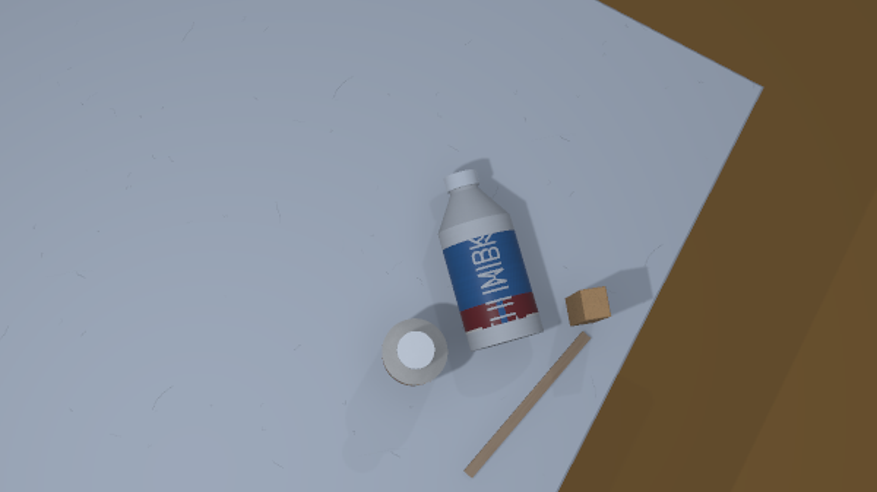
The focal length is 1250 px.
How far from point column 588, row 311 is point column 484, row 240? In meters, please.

Approx. 0.106 meters

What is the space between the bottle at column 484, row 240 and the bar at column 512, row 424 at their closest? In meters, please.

Approx. 0.032 meters

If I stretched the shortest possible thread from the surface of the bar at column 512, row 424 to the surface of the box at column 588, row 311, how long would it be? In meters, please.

Approx. 0.006 meters

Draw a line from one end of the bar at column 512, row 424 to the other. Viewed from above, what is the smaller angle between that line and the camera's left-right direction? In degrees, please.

Approx. 49°

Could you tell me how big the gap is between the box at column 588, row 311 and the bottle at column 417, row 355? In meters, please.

Approx. 0.115 meters

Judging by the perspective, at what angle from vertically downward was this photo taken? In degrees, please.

Approx. 7°

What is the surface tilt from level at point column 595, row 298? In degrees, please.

Approx. 0°

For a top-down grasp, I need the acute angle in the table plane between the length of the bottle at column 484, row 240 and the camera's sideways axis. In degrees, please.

Approx. 74°

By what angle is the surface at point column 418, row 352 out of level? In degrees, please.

Approx. 0°

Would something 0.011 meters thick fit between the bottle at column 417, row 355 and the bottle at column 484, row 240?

Yes

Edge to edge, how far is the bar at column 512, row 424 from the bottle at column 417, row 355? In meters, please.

Approx. 0.072 meters

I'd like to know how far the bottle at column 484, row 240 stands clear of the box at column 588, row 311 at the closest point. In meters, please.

Approx. 0.028 meters

